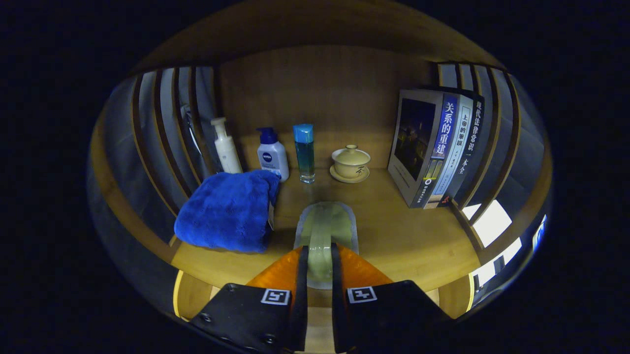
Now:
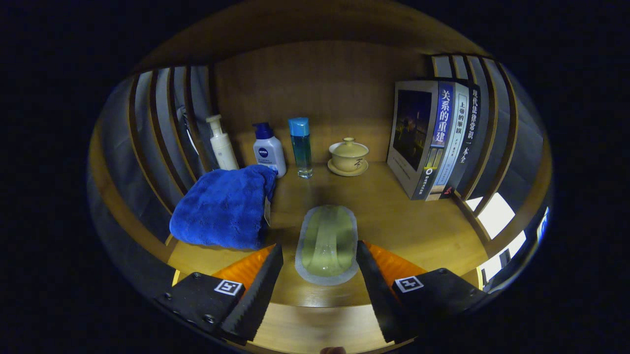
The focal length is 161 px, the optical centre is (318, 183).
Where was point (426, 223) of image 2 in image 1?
[422, 231]
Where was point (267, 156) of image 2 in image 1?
[270, 160]
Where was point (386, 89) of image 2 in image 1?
[390, 97]
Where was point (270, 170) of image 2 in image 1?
[274, 176]
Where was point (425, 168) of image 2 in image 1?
[424, 178]
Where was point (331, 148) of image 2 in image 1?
[334, 155]
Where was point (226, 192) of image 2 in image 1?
[231, 196]
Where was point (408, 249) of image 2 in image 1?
[402, 256]
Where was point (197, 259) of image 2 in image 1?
[201, 260]
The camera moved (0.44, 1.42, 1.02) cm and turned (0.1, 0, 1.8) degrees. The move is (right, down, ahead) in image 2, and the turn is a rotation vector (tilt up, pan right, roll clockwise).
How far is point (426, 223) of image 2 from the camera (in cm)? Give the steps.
Match in image 1: (422, 231)
Lens distortion: too large to triangulate
Depth ≈ 22.1 cm
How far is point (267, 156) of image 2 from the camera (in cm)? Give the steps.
Match in image 1: (270, 160)
Lens distortion: small
Without the rotation = (270, 160) rotated by (-0.1, 0, -1.8) degrees = (269, 162)
Disparity in y = 162 − 156 = 6 px, too small to triangulate
Depth ≈ 33.7 cm
